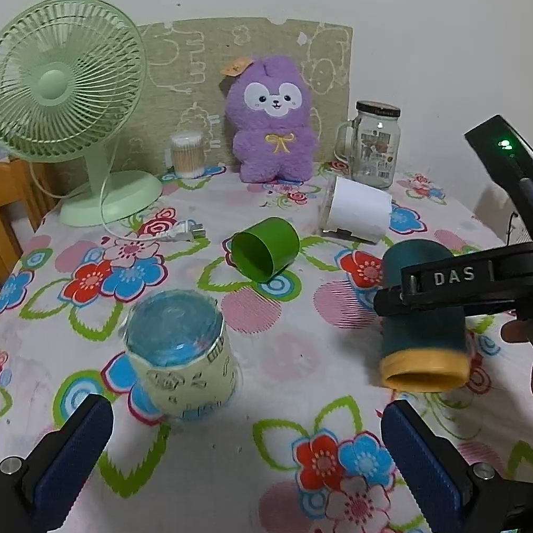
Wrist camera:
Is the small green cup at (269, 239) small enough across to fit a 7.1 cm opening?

yes

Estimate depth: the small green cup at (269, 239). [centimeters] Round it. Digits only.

29

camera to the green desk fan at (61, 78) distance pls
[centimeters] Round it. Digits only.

25

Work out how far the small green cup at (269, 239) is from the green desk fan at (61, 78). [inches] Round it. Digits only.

12

